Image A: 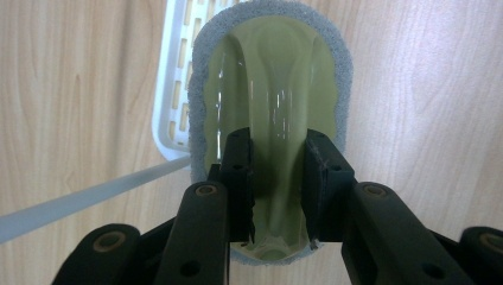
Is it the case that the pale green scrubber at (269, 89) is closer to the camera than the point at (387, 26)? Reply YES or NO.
YES
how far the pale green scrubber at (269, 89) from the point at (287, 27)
Roughly 1.0 in
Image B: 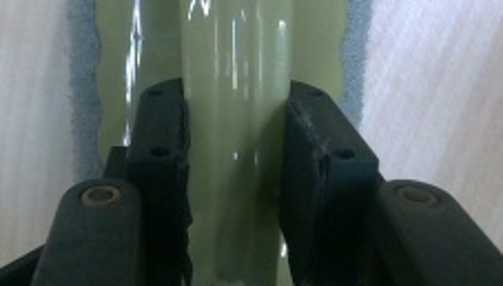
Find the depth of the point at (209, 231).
Roughly 3.9 in
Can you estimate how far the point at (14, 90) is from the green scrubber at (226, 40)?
Roughly 4.9 in
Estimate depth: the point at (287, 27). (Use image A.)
Roughly 3.7 in
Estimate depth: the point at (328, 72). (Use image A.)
Roughly 4.5 in
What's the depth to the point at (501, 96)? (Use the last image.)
Roughly 7.3 in
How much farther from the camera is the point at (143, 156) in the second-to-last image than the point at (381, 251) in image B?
6.0 in
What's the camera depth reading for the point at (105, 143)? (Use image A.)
Roughly 9.2 in
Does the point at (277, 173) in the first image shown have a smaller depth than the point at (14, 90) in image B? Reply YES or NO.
YES
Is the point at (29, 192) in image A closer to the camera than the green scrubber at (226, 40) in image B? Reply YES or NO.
NO
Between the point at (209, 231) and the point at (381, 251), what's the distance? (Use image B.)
Roughly 1.4 in
